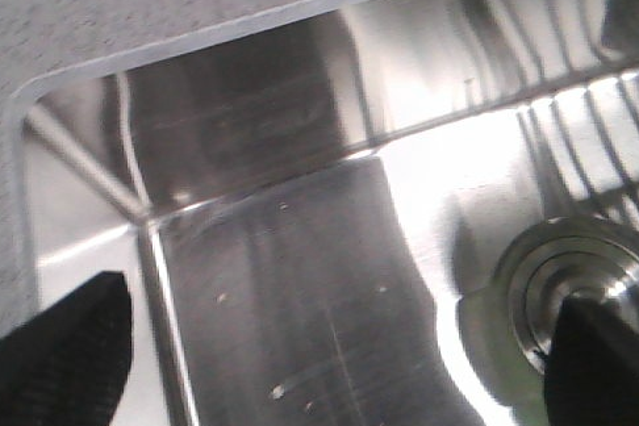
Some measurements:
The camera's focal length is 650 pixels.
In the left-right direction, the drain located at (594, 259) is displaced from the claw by 0.217 meters to the right.
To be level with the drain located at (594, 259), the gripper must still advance 0.316 meters.
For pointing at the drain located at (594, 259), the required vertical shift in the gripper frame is down.
